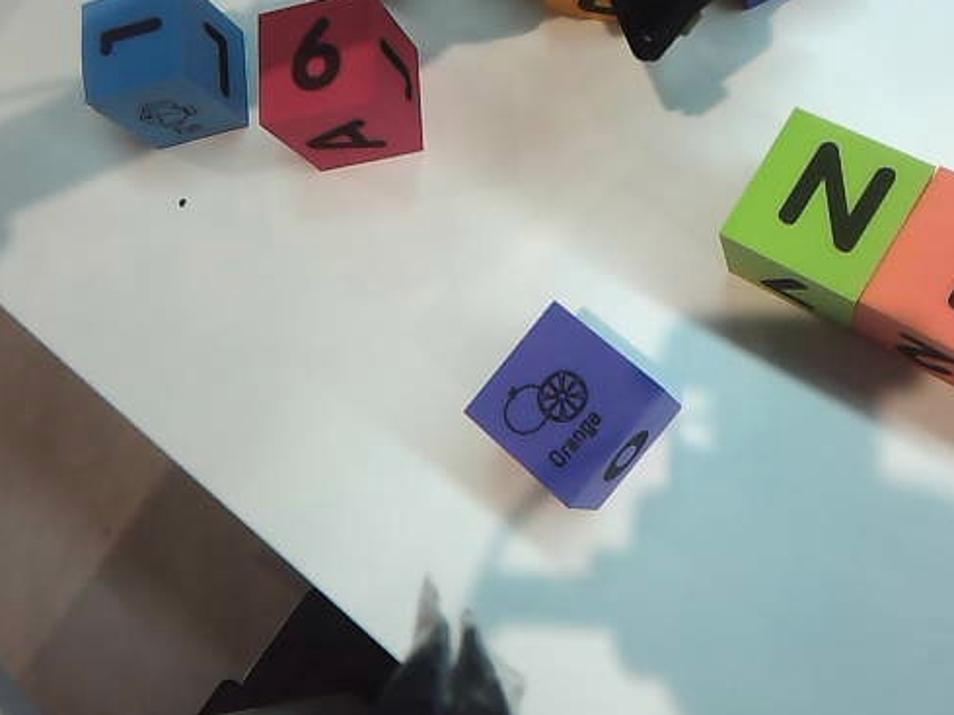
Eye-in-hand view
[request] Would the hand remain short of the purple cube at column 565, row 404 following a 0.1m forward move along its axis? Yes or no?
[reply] yes
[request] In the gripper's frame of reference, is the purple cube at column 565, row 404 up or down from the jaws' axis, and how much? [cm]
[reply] 11.1cm down
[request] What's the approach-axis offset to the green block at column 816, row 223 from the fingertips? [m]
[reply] ~0.209m
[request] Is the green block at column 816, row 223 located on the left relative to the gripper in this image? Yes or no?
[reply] no
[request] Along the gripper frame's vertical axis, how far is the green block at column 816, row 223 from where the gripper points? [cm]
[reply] 5.2cm down
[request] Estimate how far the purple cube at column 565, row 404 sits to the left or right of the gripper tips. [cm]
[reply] 1.6cm right
